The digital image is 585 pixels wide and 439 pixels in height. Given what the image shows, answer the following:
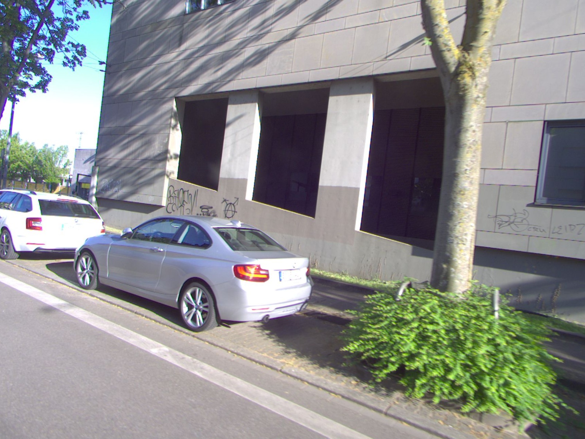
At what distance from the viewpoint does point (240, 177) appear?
38.6 feet

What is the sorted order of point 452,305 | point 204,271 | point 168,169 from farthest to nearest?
point 168,169, point 204,271, point 452,305

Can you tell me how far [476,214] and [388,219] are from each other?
39.2 feet

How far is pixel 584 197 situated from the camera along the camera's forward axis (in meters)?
6.67

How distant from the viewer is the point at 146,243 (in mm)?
5491

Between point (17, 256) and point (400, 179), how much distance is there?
13.2 meters

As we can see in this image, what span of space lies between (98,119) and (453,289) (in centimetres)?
1681

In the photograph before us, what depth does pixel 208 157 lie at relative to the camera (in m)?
21.0

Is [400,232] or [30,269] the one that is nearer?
[30,269]

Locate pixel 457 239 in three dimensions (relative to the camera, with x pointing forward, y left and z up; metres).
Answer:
(3.96, -1.86, -0.22)

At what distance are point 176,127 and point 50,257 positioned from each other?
6.61 metres

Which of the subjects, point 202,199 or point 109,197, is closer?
point 202,199

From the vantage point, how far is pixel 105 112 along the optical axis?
16156mm

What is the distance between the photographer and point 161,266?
5.13 metres

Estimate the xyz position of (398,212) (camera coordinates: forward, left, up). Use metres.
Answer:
(15.49, -4.62, 0.31)

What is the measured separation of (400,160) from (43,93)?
43.4 ft

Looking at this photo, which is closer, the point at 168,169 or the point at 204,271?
the point at 204,271

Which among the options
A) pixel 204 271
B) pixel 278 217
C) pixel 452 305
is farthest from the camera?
pixel 278 217

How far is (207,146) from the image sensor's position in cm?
2087

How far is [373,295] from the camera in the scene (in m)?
7.47

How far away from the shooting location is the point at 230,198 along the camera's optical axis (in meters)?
12.0

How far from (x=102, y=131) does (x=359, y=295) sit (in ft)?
45.7

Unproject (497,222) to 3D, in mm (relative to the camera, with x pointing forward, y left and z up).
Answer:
(7422, -4330, -56)
